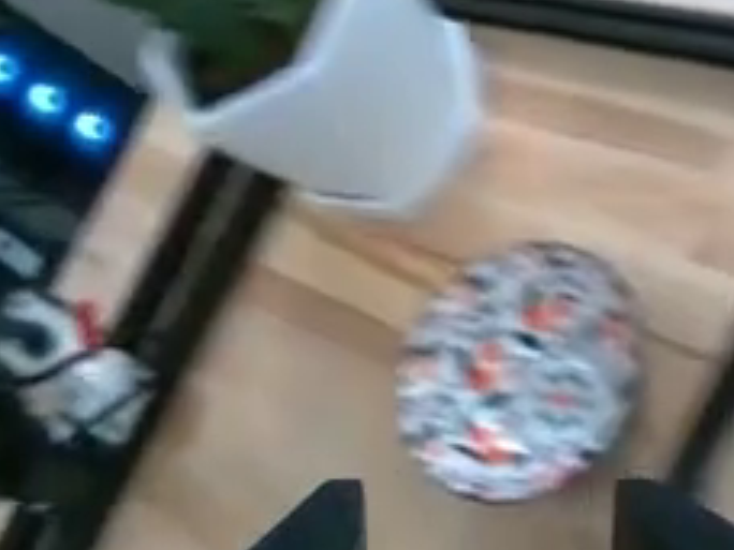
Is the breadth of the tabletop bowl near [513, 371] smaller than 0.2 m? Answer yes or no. Yes.
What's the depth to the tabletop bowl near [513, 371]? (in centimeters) 51.5
